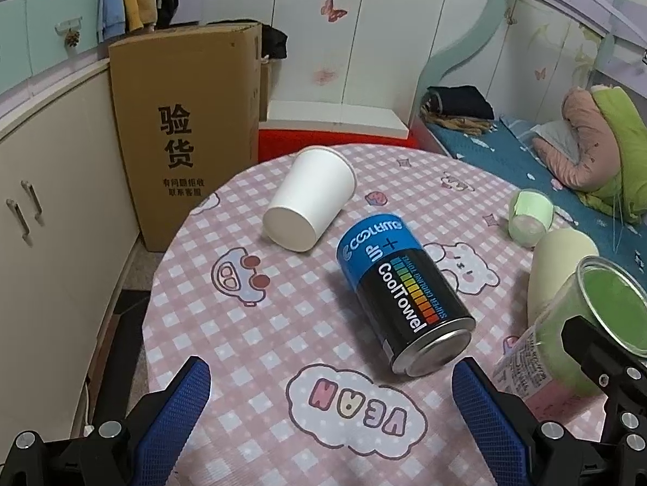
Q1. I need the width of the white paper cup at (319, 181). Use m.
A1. Approximately 0.057 metres.

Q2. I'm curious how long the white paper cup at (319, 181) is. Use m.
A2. Approximately 0.104 metres.

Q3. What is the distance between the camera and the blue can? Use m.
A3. Approximately 0.195 metres.

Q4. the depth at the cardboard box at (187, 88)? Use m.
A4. Approximately 0.785 metres.

